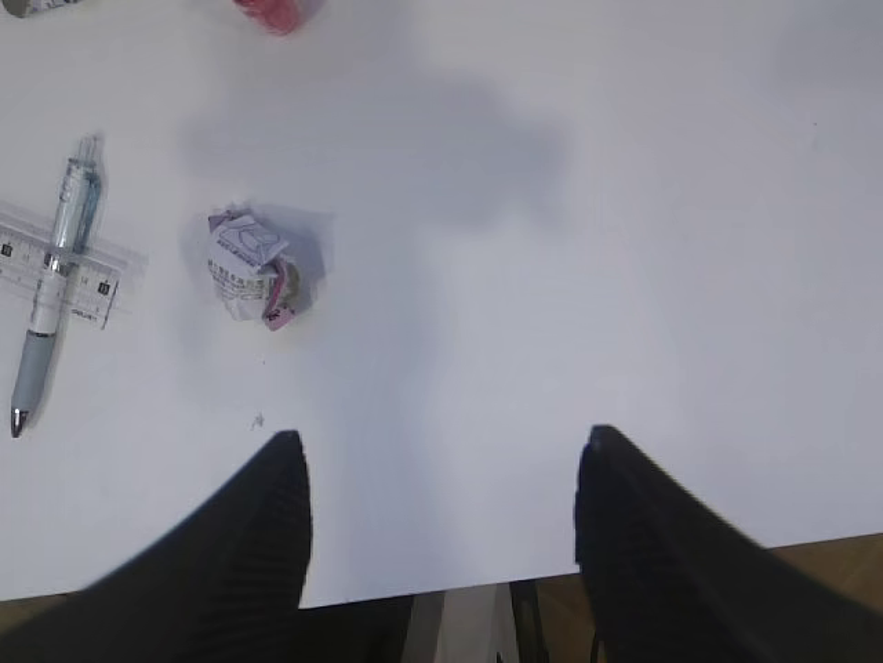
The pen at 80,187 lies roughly 11 in from the fingertips.
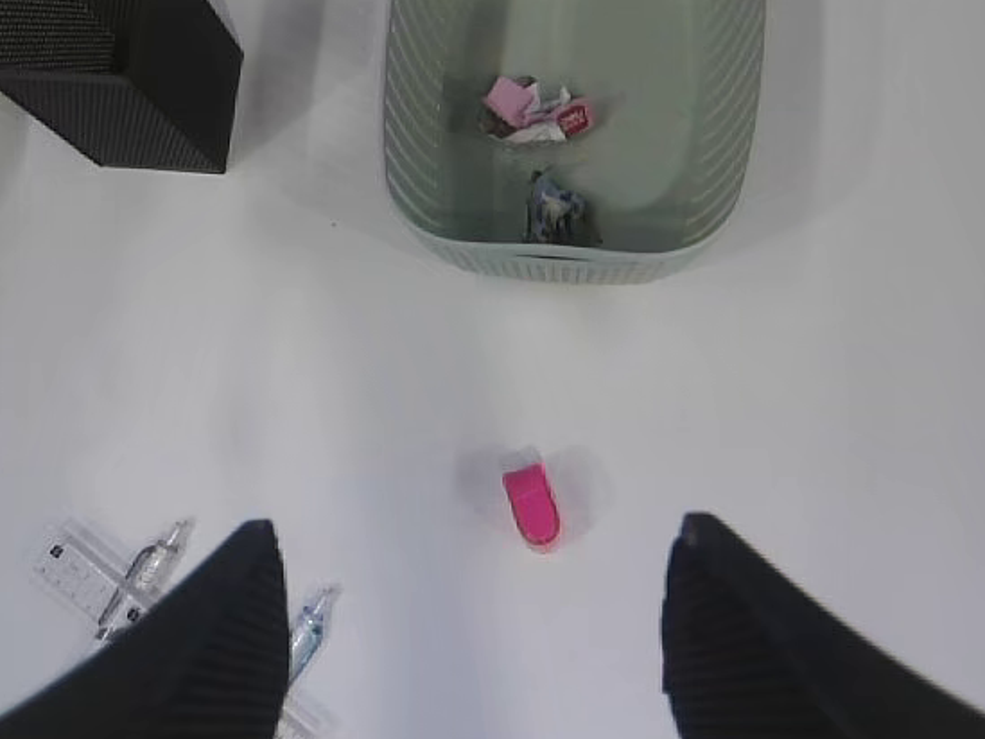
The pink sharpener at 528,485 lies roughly 11 in from the fingertips.
